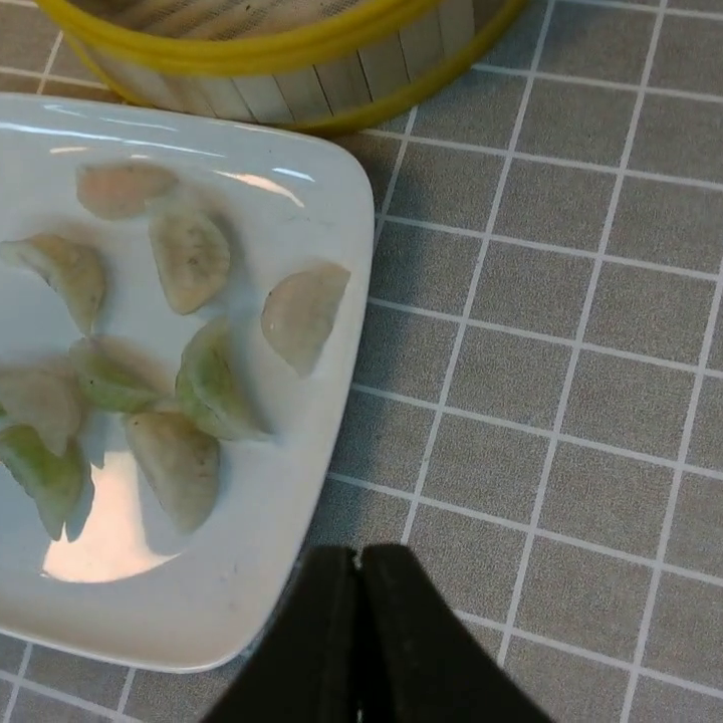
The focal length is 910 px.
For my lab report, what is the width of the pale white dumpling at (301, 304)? 3 centimeters
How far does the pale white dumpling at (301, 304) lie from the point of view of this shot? 37 centimeters or so.
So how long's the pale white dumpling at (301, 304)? Roughly 4 centimeters.
